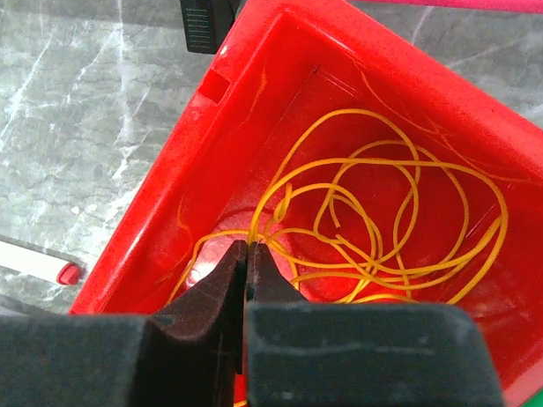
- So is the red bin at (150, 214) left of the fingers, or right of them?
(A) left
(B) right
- A
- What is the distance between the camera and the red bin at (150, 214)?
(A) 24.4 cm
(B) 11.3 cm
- B
